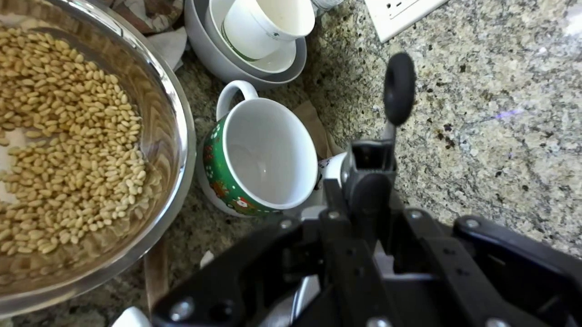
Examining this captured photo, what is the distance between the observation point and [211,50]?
0.365m

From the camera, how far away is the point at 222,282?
91 mm

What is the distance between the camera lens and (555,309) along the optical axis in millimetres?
94

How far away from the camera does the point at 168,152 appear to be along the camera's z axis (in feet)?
0.992

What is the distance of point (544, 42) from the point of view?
0.331 meters

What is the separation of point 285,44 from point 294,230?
0.365 metres

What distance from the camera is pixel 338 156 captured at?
0.398 meters

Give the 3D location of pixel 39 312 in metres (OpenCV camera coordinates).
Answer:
(-0.190, 0.111, 0.249)

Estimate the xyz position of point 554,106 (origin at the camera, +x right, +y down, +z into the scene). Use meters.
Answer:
(0.260, -0.058, 0.333)

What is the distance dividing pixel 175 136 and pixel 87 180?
0.082 meters

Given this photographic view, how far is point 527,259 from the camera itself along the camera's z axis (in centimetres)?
10.0

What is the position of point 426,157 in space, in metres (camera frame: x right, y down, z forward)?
(0.169, -0.008, 0.424)

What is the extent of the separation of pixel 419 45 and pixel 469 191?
187 mm

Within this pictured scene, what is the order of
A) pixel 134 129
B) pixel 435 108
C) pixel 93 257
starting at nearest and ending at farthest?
pixel 93 257
pixel 134 129
pixel 435 108

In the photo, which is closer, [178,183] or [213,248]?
[178,183]

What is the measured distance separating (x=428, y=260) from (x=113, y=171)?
27.9cm

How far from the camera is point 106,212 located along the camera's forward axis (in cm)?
27.7

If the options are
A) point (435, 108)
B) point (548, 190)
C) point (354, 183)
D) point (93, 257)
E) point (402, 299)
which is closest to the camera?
point (402, 299)

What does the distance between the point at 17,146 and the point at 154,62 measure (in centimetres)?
12.8

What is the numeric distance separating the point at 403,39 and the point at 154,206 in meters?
0.351

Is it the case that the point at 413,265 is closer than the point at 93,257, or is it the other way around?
the point at 413,265

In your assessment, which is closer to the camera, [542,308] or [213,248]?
[542,308]

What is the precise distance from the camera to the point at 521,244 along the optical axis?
0.107m
